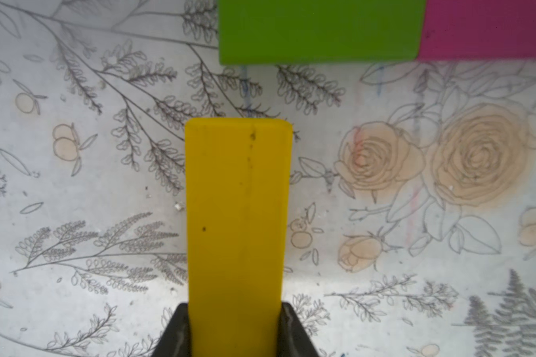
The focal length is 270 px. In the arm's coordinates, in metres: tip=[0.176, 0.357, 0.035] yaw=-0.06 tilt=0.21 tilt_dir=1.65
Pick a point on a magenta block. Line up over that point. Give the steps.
Magenta block: at (524, 0)
Spot straight below the gripper: (235, 317)
Gap right in the image ≈ 0.082 m
Gap up in the image ≈ 0.098 m
Image right, in the arm's axes = (cos(yaw), sin(yaw)) = (cos(-0.06), sin(-0.06)) = (0.998, -0.060)
Image up, in the arm's axes = (-sin(yaw), cos(yaw)) = (0.060, 0.998)
Move = gap right × image right + gap up × image up = 0.082 × (0.998, -0.060) + 0.098 × (0.060, 0.998) = (0.088, 0.093) m
Goal = tip + move = (0.176, 0.357) + (0.088, 0.093) = (0.264, 0.450) m
Distance to move = √(0.088² + 0.093²) = 0.128 m
Lined up to begin with (within 0.02 m)? 0.128 ≥ 0.02, so no
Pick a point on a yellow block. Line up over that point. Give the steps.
Yellow block: at (236, 249)
Spot straight below the gripper: (235, 317)
Gap right in the image ≈ 0.000 m
Gap up in the image ≈ 0.032 m
Image right, in the arm's axes = (cos(yaw), sin(yaw)) = (cos(-0.06), sin(-0.06)) = (0.998, -0.060)
Image up, in the arm's axes = (-sin(yaw), cos(yaw)) = (0.060, 0.998)
Move = gap right × image right + gap up × image up = 0.000 × (0.998, -0.060) + 0.032 × (0.060, 0.998) = (0.002, 0.032) m
Goal = tip + move = (0.176, 0.357) + (0.002, 0.032) = (0.178, 0.389) m
Distance to move = √(0.002² + 0.032²) = 0.032 m
Lined up to begin with (within 0.02 m)? 0.032 ≥ 0.02, so no
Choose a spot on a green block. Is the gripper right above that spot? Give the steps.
Green block: at (318, 1)
Spot straight below the gripper: (235, 317)
Gap right in the image ≈ 0.022 m
Gap up in the image ≈ 0.097 m
Image right, in the arm's axes = (cos(yaw), sin(yaw)) = (cos(-0.06), sin(-0.06)) = (0.998, -0.060)
Image up, in the arm's axes = (-sin(yaw), cos(yaw)) = (0.060, 0.998)
Move = gap right × image right + gap up × image up = 0.022 × (0.998, -0.060) + 0.097 × (0.060, 0.998) = (0.028, 0.095) m
Goal = tip + move = (0.176, 0.357) + (0.028, 0.095) = (0.204, 0.452) m
Distance to move = √(0.028² + 0.095²) = 0.099 m
Lined up (within 0.02 m)? 0.099 ≥ 0.02, so no
